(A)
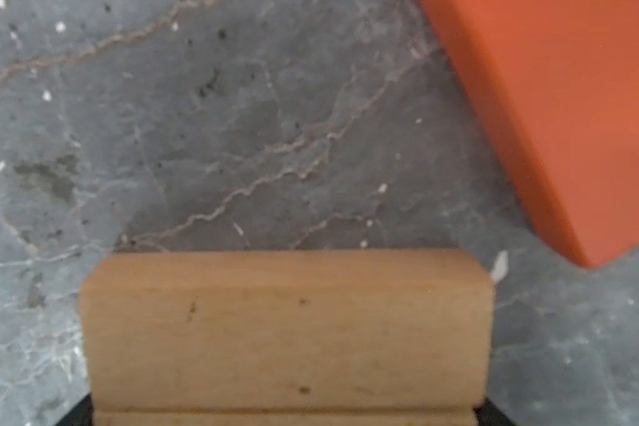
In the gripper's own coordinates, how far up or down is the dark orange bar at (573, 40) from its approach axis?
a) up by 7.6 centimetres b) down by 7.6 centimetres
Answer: a) up by 7.6 centimetres
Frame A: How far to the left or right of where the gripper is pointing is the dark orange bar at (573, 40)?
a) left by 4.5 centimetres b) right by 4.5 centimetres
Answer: b) right by 4.5 centimetres
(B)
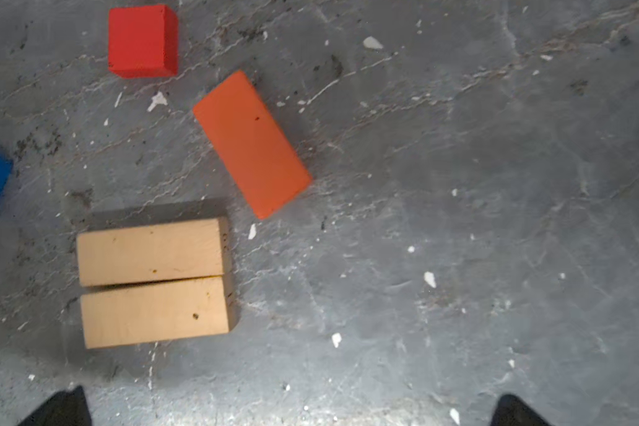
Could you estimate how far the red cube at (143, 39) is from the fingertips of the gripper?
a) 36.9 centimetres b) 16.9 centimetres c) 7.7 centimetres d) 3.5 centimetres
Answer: b) 16.9 centimetres
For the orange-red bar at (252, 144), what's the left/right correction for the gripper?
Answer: left by 1.3 centimetres
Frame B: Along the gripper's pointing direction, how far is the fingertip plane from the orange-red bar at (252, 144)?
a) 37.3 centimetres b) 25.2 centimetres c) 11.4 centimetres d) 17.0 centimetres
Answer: c) 11.4 centimetres
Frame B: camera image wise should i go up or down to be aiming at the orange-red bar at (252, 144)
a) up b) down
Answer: a) up
